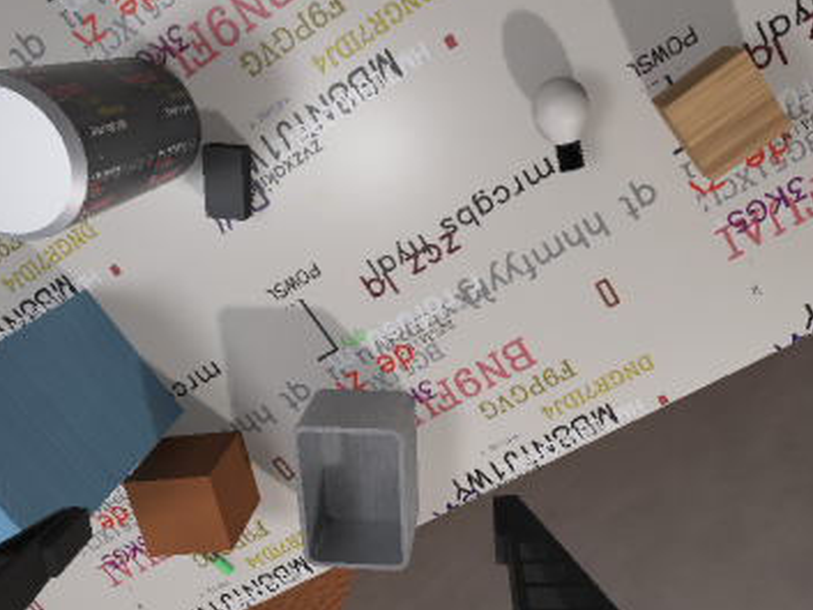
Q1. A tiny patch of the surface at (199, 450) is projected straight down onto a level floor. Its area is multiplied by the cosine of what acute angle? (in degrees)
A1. 90 deg

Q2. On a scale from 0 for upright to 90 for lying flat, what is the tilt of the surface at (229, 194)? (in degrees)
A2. 90 deg

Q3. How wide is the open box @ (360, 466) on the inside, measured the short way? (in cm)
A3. 5.7 cm

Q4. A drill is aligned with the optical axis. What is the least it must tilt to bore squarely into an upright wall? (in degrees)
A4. 68 deg

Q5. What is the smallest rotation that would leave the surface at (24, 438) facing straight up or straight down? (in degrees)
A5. 90 deg

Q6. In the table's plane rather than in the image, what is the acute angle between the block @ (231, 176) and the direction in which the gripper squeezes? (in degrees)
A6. 85 deg

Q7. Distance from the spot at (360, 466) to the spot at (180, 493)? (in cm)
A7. 10.6 cm

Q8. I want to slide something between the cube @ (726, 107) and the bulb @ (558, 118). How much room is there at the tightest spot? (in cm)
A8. 3.2 cm

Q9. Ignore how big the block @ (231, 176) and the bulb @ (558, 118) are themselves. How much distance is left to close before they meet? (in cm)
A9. 15.2 cm

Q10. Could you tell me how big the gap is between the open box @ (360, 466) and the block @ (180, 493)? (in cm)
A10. 4.1 cm

